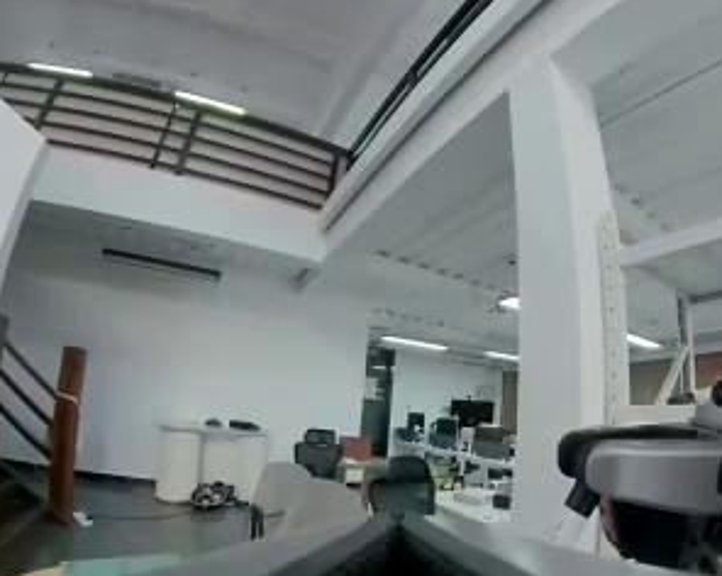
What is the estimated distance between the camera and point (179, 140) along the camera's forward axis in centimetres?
316.1

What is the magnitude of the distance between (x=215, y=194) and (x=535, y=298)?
2.846m

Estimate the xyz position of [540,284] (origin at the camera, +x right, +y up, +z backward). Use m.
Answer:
(0.512, 0.017, -0.985)

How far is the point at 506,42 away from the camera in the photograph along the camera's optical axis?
4.578 ft

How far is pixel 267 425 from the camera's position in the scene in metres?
3.905

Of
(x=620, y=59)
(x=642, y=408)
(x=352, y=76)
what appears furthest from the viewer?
(x=352, y=76)

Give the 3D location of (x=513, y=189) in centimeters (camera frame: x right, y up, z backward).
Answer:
(100.9, 67.9, -232.7)

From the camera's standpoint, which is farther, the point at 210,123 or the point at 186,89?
the point at 186,89

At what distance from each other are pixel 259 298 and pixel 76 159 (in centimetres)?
231.7

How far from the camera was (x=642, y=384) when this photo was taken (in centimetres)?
456.5

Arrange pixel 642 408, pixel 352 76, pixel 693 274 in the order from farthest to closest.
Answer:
1. pixel 352 76
2. pixel 693 274
3. pixel 642 408

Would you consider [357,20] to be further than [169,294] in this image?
Yes

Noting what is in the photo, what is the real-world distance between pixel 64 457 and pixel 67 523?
1.610 feet

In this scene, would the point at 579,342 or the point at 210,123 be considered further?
the point at 210,123

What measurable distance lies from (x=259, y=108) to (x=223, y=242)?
3.736 metres

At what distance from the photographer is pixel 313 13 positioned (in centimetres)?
460.7

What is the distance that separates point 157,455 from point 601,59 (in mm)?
4568

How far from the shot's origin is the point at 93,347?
338.7 centimetres

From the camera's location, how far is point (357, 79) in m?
4.377

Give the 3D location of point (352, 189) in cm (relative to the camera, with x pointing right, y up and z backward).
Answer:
(-6.8, 74.6, -275.5)

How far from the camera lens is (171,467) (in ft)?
9.946

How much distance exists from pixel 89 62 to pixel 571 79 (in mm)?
7277

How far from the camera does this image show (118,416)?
332.7 cm
